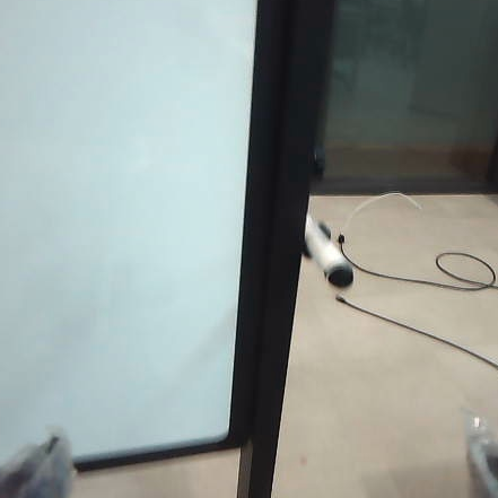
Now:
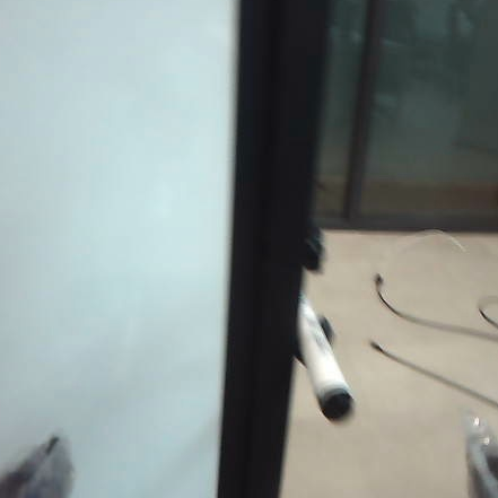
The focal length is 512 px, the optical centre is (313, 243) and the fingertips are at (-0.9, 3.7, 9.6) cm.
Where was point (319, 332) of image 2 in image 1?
[320, 233]
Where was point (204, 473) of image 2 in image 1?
[222, 362]
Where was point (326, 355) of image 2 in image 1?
[328, 246]
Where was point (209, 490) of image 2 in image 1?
[226, 377]
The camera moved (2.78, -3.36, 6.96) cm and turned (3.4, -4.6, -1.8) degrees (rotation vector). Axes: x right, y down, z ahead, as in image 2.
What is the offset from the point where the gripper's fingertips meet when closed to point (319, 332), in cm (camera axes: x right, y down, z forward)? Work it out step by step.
In image 1: (320, 233)
Lens distortion: small
With the camera's turn undone = (320, 233) rotated by (-3.4, 4.6, 1.8) degrees = (361, 264)
Shift in y = 264 - 332 = -68 px
Pixels from centre = 264 - 243 = 21 px
Depth = (focal length * move down - pixels from centre * move ahead) / shift = (512 * (-3.36) - 21 * 6.96) / (-68) = (-1720.32 - 146.16) / (-68) = -1866.48 / (-68) = 27.4 cm
Right of the camera = (x - centre x) * depth / focal length = (319 - 313) * 27.4 / 512 = 0.3 cm
Down from the camera = (y - centre y) * depth / focal length = (332 - 243) * 27.4 / 512 = 4.8 cm
Offset = (right, down, depth) - fingertips = (0.3, 4.8, 27.4) - (-0.9, 3.7, 9.6) = (1.2, 1.1, 17.8) cm
Would closing now pinch that exact spot? no
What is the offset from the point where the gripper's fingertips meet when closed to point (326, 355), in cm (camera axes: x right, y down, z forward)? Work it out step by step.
In image 1: (328, 246)
Lens distortion: small
With the camera's turn undone = (328, 246) rotated by (-3.4, 4.6, 1.8) degrees = (369, 278)
Shift in y = 278 - 355 = -77 px
Pixels from centre = 278 - 243 = 35 px
Depth = (focal length * move down - pixels from centre * move ahead) / shift = (512 * (-3.36) - 35 * 6.96) / (-77) = (-1720.32 - 243.6) / (-77) = -1963.92 / (-77) = 25.5 cm
Right of the camera = (x - centre x) * depth / focal length = (326 - 313) * 25.5 / 512 = 0.6 cm
Down from the camera = (y - centre y) * depth / focal length = (355 - 243) * 25.5 / 512 = 5.6 cm
Offset = (right, down, depth) - fingertips = (0.6, 5.6, 25.5) - (-0.9, 3.7, 9.6) = (1.5, 1.9, 15.9) cm
Would closing now pinch that exact spot? no
